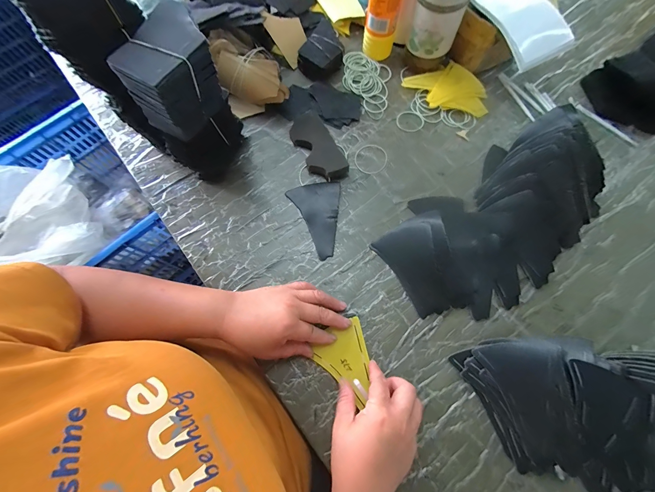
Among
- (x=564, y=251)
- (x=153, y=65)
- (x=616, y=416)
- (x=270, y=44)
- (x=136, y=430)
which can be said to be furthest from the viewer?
(x=270, y=44)

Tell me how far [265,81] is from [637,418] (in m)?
0.630

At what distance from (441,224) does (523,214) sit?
0.398ft

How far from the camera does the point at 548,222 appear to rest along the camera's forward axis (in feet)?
1.333

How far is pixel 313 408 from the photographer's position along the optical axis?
35.3 cm

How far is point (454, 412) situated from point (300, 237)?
30.4 centimetres

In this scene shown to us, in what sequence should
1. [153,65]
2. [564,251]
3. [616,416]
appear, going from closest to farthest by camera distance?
1. [153,65]
2. [616,416]
3. [564,251]

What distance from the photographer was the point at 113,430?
0.187 meters

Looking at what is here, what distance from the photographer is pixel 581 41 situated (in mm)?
538

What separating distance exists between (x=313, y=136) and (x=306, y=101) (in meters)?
0.092

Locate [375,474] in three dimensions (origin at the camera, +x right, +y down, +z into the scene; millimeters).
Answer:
(46, 218, 272)

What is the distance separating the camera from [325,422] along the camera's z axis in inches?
13.69

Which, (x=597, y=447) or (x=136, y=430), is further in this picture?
(x=597, y=447)

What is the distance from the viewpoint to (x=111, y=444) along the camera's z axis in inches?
7.14

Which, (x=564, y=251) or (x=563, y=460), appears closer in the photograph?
(x=563, y=460)

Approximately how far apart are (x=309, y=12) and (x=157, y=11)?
1.104 feet

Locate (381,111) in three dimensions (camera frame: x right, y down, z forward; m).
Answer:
(0.095, -0.235, 0.498)

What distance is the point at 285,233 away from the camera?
0.430 metres

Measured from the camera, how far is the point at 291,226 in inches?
17.11

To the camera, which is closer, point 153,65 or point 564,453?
point 153,65

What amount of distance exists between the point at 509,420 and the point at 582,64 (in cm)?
62.2

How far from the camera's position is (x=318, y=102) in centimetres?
50.3

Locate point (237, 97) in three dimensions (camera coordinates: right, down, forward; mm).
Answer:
(-151, -249, 477)
